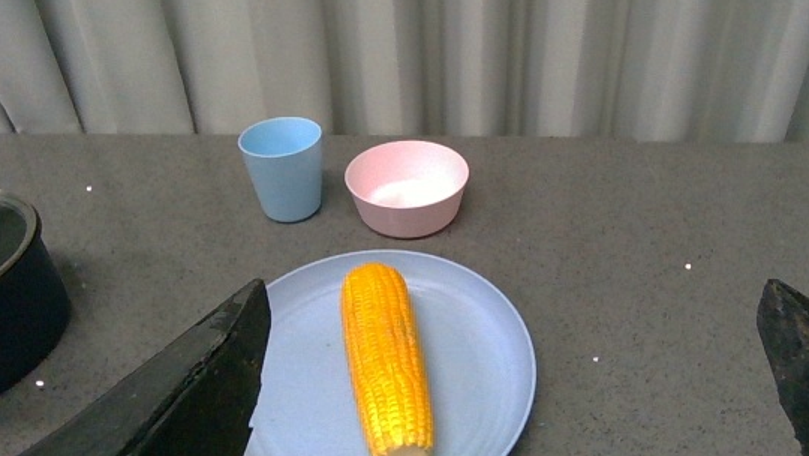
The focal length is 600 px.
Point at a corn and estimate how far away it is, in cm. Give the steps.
Pixel: (384, 363)
Opposite edges: (351, 375), (425, 360)
Apparent span = sqrt((425 - 351)**2 + (375 - 360)**2) = 76 px
True span ~ 4.8 cm
Distance from the camera = focal length * true span / apparent span = 600 * 4.8 / 76 = 37.9 cm
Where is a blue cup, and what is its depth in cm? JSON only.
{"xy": [283, 167], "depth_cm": 54.0}
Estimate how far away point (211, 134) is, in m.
0.75
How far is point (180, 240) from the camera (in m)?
0.56
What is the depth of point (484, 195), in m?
0.63
